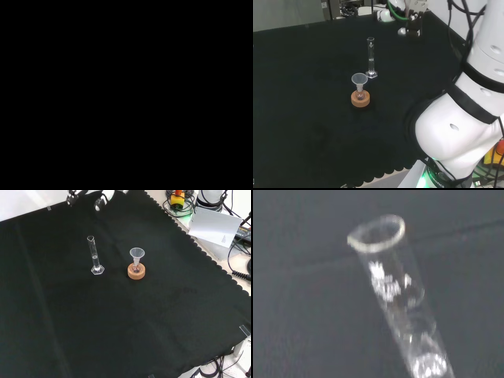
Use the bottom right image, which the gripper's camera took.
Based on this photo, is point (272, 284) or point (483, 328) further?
point (272, 284)

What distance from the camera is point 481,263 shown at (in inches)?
19.00

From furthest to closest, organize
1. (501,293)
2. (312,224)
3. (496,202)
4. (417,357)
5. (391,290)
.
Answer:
(312,224), (496,202), (501,293), (417,357), (391,290)

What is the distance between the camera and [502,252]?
0.486 meters

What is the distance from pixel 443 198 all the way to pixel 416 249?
108 mm

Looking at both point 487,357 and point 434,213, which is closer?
point 487,357

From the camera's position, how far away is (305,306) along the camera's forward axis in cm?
51.8

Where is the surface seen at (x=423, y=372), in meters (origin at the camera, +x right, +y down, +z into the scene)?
(0.028, 0.055, 0.280)

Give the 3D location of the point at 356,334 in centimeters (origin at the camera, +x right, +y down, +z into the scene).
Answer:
(-2.3, 5.2, 45.8)

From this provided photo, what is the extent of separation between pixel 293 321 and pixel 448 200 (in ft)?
0.851

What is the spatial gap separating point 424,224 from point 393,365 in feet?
0.726

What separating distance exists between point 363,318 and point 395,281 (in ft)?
0.819

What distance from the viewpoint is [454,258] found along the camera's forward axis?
1.648ft

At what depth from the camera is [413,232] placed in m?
0.566

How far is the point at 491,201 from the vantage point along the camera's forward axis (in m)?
0.563

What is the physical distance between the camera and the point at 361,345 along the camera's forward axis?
444 millimetres

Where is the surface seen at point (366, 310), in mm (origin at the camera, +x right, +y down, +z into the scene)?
(-13, 28, 481)

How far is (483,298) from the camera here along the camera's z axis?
44.4cm

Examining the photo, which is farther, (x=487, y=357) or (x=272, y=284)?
(x=272, y=284)

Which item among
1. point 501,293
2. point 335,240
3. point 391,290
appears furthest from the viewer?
point 335,240

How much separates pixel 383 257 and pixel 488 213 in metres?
0.361

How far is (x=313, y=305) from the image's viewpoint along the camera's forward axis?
515 millimetres

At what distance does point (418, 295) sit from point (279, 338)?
0.285 meters
